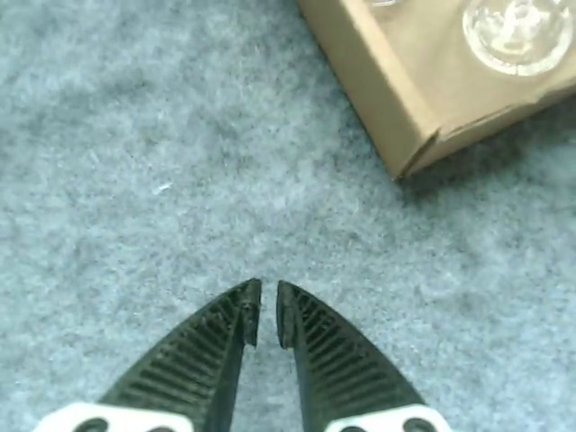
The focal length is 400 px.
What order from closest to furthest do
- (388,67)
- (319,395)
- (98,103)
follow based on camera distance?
(319,395), (388,67), (98,103)

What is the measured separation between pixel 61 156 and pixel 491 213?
0.504 ft

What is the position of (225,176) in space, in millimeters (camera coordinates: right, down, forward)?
(-26, -14, 145)

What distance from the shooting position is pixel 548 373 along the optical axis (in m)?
0.130

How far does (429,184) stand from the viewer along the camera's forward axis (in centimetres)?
14.1

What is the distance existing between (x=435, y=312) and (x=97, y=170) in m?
0.128

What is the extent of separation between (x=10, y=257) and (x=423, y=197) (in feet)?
0.480

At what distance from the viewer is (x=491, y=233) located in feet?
0.450

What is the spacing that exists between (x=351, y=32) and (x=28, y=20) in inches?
5.19

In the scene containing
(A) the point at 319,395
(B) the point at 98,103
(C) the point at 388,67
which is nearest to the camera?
(A) the point at 319,395

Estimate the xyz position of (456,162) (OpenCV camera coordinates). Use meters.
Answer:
(0.055, -0.019, 0.142)

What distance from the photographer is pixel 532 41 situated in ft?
0.484

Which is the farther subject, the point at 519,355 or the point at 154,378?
the point at 519,355

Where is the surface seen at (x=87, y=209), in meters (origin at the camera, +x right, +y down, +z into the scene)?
(-0.075, -0.002, 0.145)

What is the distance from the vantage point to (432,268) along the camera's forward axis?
0.447 feet

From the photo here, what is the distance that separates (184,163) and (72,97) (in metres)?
0.050

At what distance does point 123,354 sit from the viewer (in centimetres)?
13.7

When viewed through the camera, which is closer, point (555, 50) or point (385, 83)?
point (385, 83)

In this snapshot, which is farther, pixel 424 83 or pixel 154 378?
pixel 424 83

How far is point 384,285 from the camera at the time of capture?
13.6 cm

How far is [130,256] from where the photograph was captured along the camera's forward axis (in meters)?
0.142

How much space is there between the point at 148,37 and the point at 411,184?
11.3cm

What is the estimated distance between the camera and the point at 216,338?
9.8 centimetres
